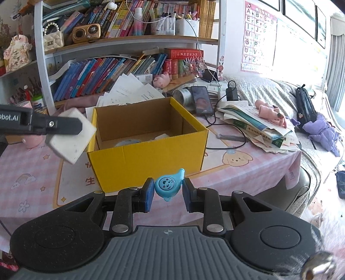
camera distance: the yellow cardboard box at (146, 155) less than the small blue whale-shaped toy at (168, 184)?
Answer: No
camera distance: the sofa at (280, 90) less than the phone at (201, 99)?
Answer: No
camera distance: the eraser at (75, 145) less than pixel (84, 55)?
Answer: Yes
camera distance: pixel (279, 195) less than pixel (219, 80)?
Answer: Yes
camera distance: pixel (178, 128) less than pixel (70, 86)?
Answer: Yes
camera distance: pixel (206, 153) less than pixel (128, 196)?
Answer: No
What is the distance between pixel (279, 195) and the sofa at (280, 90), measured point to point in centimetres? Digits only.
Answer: 107.7
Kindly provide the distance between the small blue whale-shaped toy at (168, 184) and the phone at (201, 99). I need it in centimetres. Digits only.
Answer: 59.5
